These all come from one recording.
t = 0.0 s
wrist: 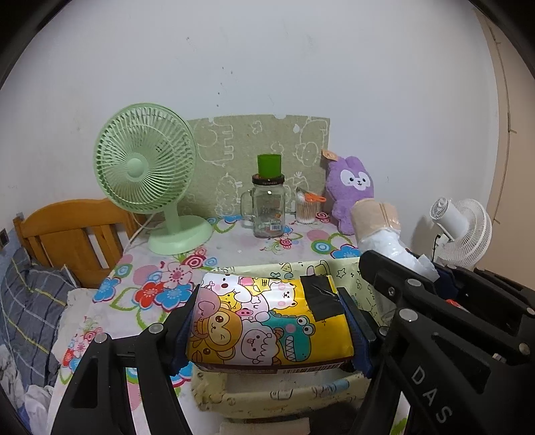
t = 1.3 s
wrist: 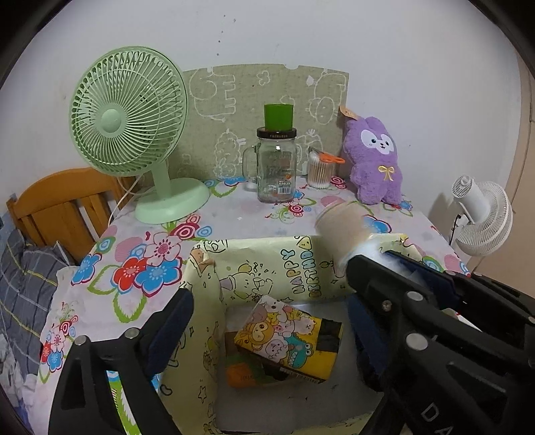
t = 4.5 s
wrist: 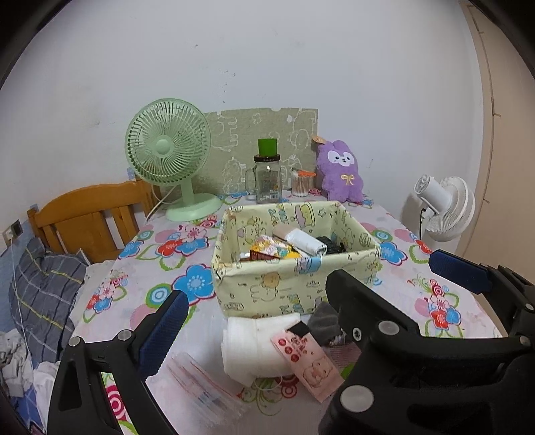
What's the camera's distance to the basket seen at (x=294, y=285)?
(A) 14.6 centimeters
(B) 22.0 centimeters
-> B
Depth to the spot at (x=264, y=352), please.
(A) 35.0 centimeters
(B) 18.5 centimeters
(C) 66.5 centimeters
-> B
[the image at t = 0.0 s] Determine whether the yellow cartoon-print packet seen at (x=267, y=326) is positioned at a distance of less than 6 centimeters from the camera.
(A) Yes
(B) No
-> B
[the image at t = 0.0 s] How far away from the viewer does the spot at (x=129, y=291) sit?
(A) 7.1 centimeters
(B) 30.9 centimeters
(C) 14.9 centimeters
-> B
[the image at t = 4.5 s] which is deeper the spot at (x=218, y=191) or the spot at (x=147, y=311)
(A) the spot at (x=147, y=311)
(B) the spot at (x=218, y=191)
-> B
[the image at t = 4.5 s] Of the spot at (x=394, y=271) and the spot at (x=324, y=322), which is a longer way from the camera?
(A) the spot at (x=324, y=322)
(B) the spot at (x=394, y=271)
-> B
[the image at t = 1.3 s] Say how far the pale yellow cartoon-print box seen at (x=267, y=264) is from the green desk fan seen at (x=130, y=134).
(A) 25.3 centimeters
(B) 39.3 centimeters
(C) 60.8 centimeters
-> A
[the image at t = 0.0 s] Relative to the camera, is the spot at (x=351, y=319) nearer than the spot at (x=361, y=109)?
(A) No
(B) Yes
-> B
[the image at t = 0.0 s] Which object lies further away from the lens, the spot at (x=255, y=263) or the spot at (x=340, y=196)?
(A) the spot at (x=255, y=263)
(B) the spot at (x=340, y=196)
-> B
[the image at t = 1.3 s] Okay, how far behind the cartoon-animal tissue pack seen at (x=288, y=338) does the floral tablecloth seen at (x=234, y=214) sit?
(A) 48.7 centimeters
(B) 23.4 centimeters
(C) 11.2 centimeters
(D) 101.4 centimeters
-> B
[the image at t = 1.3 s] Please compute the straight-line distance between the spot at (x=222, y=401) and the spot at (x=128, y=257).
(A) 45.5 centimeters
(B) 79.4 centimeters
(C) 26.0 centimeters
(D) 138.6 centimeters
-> C
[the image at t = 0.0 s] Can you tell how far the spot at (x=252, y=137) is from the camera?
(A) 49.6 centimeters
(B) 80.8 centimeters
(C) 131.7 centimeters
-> A
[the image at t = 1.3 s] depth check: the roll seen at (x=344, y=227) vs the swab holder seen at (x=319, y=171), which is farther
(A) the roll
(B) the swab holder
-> B
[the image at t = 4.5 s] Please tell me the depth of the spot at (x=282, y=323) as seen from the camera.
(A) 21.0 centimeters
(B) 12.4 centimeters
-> A
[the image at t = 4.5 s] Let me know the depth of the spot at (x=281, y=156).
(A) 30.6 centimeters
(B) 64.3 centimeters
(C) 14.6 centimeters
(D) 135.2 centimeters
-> B
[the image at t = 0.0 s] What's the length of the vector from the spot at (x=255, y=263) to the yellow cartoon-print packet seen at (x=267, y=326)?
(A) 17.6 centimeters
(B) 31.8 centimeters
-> B
